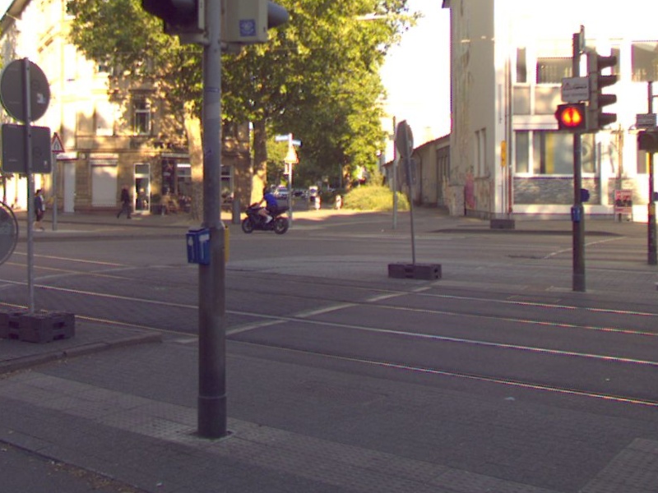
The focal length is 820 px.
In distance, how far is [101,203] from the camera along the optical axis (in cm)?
4762

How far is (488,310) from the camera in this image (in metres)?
10.6

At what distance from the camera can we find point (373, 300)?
1159 cm

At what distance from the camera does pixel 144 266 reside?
54.0 ft

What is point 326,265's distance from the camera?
1659 cm

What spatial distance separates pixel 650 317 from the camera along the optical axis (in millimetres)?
10124

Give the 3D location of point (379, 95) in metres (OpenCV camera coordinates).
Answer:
(4.73, -14.14, 79.18)

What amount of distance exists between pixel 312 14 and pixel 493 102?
8.47 meters

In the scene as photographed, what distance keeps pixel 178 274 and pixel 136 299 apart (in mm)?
3658

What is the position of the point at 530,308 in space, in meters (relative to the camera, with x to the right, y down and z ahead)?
(2.46, 0.73, 10.75)

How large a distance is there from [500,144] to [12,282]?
2094 centimetres

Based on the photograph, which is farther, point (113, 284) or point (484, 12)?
point (484, 12)

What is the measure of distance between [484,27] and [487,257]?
806 inches

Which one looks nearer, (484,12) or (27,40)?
(484,12)

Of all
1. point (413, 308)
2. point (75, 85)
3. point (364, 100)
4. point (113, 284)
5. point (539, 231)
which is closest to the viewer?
point (413, 308)

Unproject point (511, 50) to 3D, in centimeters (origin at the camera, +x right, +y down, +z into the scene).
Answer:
(754, -801, 3509)

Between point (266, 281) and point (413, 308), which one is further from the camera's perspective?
point (266, 281)

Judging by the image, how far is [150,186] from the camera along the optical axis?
47694 millimetres

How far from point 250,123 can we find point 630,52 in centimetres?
1947

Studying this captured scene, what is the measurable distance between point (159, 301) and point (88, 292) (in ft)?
5.06

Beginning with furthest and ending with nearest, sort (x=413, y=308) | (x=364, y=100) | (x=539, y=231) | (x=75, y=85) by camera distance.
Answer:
(x=364, y=100), (x=75, y=85), (x=539, y=231), (x=413, y=308)

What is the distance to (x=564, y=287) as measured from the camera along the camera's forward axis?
12906 millimetres

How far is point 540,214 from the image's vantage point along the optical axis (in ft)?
117
